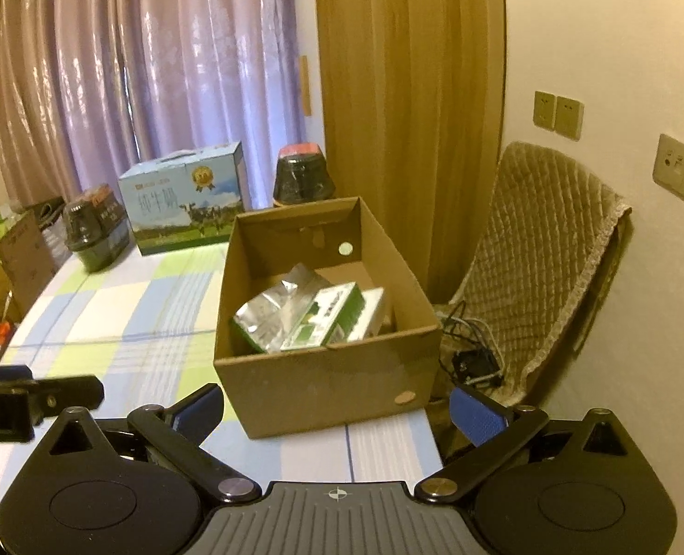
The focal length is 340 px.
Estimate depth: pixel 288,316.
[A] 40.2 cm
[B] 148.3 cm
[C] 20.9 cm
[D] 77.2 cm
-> A
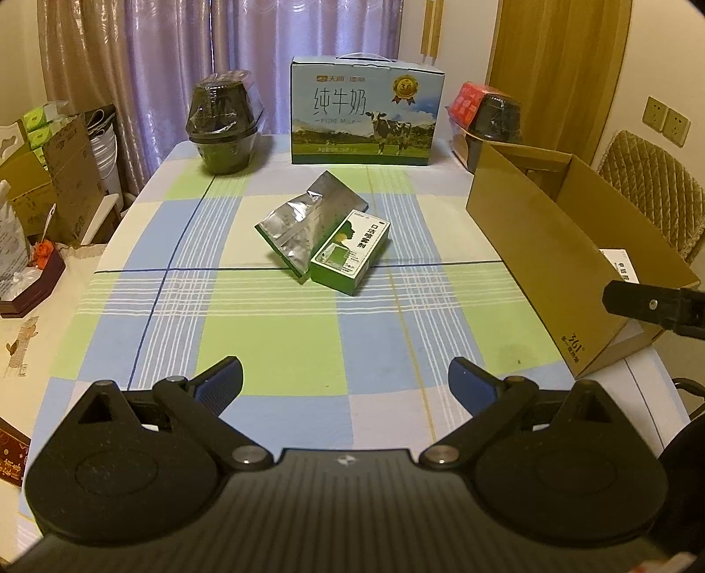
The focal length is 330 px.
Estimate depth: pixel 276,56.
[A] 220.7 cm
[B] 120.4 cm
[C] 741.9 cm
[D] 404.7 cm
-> B
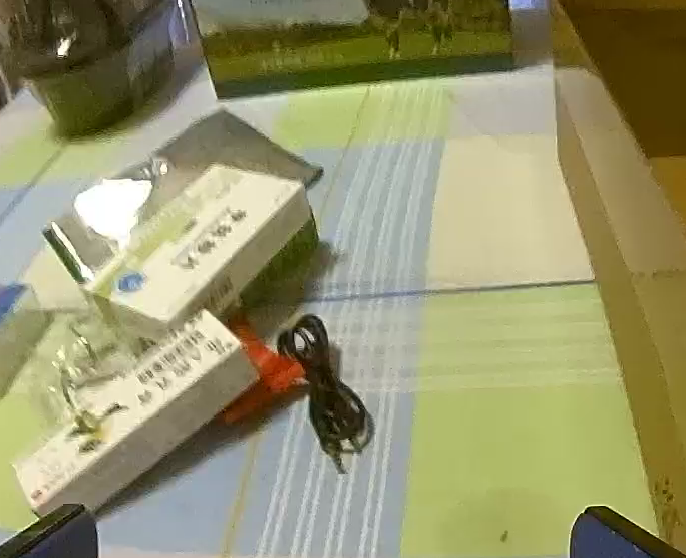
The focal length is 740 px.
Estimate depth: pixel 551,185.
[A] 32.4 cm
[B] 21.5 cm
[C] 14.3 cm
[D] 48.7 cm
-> D
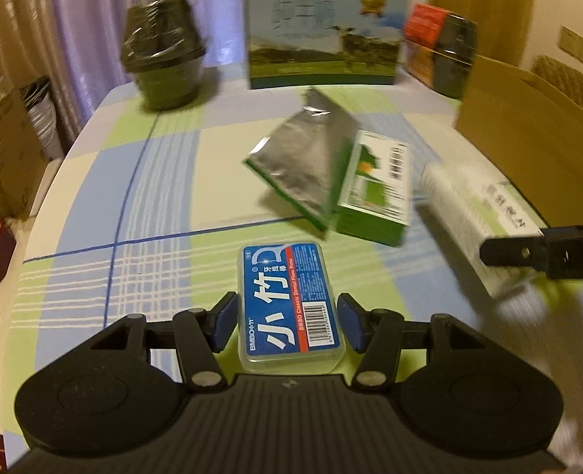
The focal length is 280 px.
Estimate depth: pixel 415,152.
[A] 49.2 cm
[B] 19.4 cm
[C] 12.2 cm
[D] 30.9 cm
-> D
